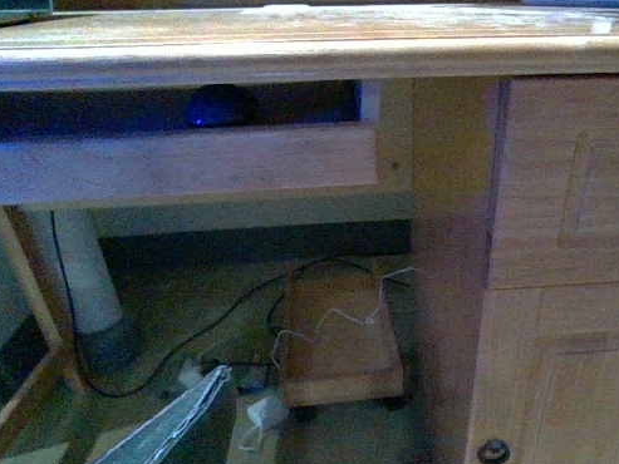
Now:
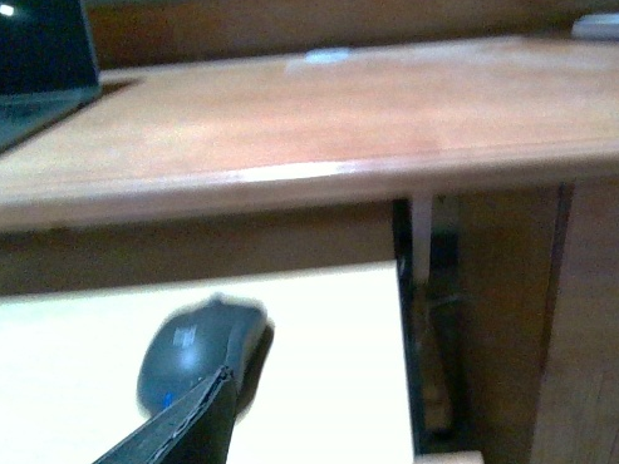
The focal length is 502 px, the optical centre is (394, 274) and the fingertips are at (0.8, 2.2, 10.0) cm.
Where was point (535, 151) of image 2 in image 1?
[474, 40]
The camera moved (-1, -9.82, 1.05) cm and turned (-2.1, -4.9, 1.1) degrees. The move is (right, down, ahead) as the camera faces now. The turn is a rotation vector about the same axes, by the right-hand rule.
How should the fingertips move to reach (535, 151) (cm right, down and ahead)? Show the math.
Match in image 1: (474, 40)
Lens distortion: small
Corrected for the turn = (474, 40) rotated by (2.1, 4.9, -1.1) degrees = (516, 11)
Shift in y = 11 − 151 = -140 px
Pixels from centre = 11 − 274 = -263 px
Depth = (focal length × move down − pixels from centre × move ahead) ÷ shift = (502 × (-9.82) − (-263) × 1.05) ÷ (-140) = (-4929.64 − (-276.15)) ÷ (-140) = -4653.49 ÷ (-140) = 33.2 cm
Right of the camera = (x − centre x) × depth ÷ focal length = (535 − 394) × 33.2 ÷ 502 = 9.3 cm
Down from the camera = (y − centre y) × depth ÷ focal length = (151 − 274) × 33.2 ÷ 502 = -8.1 cm
From the fingertips = (right, down, depth) − fingertips = (9.3, -8.1, 33.2) − (0.8, 2.2, 10.0) = (8.5, -10.3, 23.2) cm
If I closed now, would that point be between the fingertips? no
